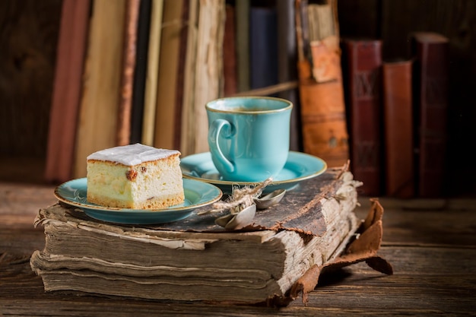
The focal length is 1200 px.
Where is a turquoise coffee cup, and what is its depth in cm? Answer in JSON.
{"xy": [249, 136], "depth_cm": 118.4}
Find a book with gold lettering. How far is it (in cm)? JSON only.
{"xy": [365, 110], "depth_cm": 149.5}
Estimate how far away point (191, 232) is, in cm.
108.1
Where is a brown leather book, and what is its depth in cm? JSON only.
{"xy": [430, 109], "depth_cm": 148.9}
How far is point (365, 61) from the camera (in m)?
1.481
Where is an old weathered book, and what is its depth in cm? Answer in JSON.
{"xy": [210, 248], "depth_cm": 108.6}
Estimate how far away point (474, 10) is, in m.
1.597
